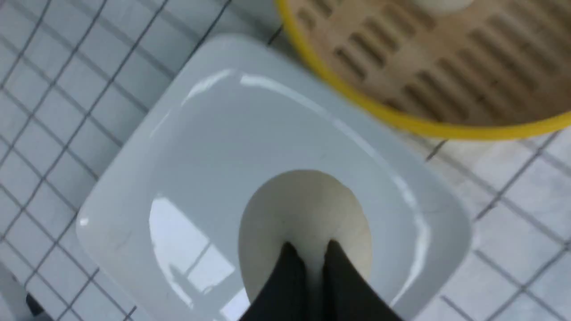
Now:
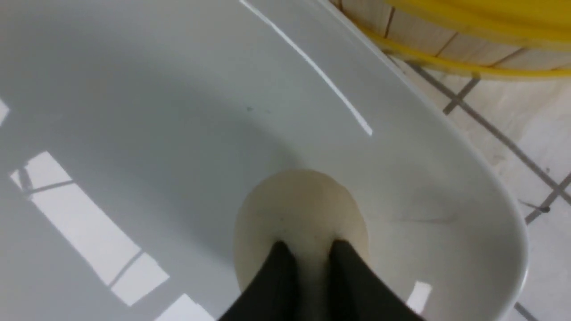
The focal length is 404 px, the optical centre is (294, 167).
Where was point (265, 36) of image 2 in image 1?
[327, 120]
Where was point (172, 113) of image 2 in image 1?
[277, 162]
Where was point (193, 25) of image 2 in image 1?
[288, 115]
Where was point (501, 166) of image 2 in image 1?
[462, 185]
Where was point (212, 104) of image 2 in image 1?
[299, 157]
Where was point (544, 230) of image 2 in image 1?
[489, 220]
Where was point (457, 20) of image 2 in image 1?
[416, 129]
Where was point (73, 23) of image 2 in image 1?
[221, 115]
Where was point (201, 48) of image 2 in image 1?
[293, 127]
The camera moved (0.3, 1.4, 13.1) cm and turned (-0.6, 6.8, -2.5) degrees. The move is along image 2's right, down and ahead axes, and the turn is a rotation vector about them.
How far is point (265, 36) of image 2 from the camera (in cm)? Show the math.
In image 1: (327, 120)
Lens distortion: small
Corrected for the turn = (327, 120) rotated by (0.6, -6.8, 2.5) degrees = (281, 116)
Parallax in y = 116 − 36 = 80 px
Pixels from centre = 116 − 167 = -51 px
Depth = (focal length × move down − pixels from centre × move ahead) / parallax = (404 × 1.4 − (-51) × 13.1) / 80 = (565.6 − (-668.1)) / 80 = 1233.7 / 80 = 15.4 cm
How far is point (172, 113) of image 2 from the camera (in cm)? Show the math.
In image 1: (277, 162)
Lens distortion: small
Corrected for the turn = (277, 162) rotated by (0.6, -6.8, 2.5) degrees = (229, 156)
Parallax in x = 229 − 172 = 57 px
Pixels from centre = 229 − 294 = -65 px
Depth = (focal length × move right − pixels from centre × move ahead) / parallax = (404 × 0.3 − (-65) × 13.1) / 57 = (121.2 − (-851.5)) / 57 = 972.7 / 57 = 17.1 cm
